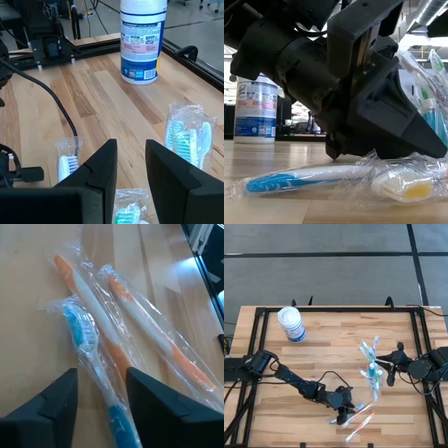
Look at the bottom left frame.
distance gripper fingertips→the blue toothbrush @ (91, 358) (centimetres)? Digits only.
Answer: 1.3
